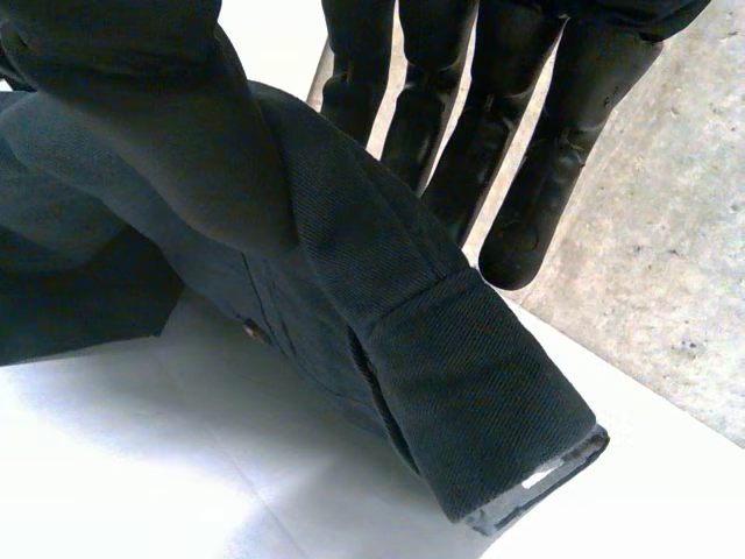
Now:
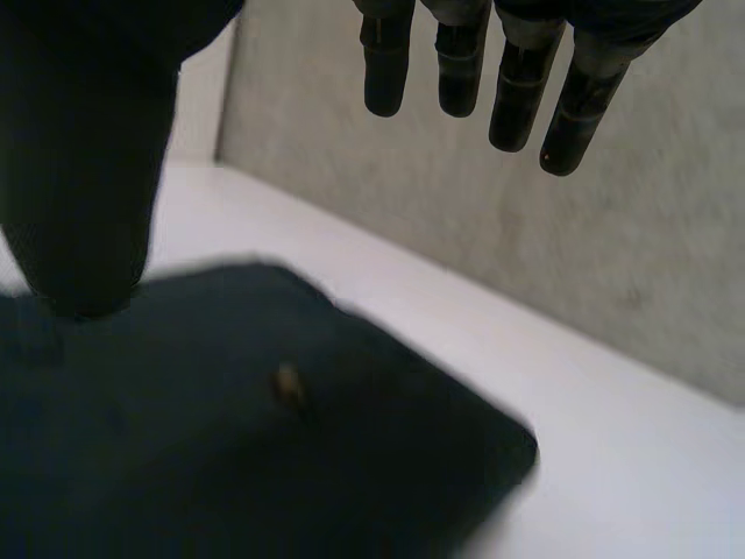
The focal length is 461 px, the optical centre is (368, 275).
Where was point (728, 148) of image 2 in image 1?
out of view
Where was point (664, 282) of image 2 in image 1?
out of view
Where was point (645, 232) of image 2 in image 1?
out of view
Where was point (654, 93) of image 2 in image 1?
out of view
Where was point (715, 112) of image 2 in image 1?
out of view
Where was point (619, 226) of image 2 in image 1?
out of view
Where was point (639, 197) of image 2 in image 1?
out of view
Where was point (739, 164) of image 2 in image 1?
out of view
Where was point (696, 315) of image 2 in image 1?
out of view
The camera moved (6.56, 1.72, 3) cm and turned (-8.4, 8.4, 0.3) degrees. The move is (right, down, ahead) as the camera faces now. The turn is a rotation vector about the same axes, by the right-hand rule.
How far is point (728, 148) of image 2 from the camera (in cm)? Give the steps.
Same point in image 1: out of view, so can't triangulate
Depth by eye: about 48.9 cm
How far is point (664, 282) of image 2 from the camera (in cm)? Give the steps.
Same point in image 1: out of view, so can't triangulate
Depth by eye: about 54.1 cm
